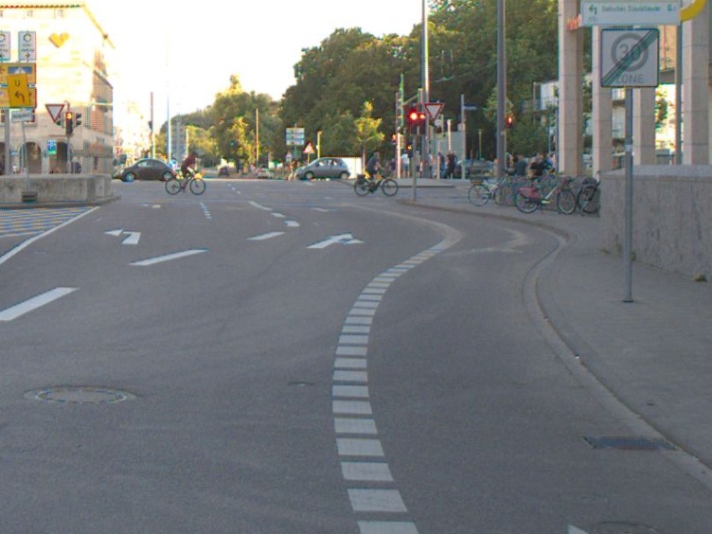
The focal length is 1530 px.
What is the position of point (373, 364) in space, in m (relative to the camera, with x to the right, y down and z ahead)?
(0.13, 0.73, 12.26)

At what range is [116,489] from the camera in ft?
24.3

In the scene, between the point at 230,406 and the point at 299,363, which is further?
the point at 299,363

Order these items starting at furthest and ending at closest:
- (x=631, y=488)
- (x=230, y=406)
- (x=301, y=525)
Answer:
1. (x=230, y=406)
2. (x=631, y=488)
3. (x=301, y=525)

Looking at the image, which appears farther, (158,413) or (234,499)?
(158,413)

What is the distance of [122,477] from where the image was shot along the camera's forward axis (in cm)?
774

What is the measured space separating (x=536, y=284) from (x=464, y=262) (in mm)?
3009

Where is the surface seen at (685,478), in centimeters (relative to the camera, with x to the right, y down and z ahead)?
(168, 103, 820)

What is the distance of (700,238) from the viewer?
61.3 feet

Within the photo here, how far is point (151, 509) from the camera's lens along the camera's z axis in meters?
7.12

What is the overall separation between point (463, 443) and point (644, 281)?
32.5 feet

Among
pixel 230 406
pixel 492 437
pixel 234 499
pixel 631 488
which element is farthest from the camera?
pixel 230 406

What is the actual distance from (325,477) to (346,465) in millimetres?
360

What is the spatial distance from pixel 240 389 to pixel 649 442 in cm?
294

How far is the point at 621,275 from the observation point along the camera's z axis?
19.2m

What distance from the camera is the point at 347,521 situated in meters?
7.05

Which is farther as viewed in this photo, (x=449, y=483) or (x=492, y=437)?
(x=492, y=437)

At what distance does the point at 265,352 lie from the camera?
1270 centimetres

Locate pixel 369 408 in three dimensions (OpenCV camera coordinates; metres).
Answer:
(0.08, 0.88, 10.23)

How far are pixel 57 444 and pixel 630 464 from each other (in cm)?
315

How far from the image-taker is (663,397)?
1079 cm

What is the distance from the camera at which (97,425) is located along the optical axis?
9.22 meters

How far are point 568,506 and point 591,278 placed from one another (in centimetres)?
1165
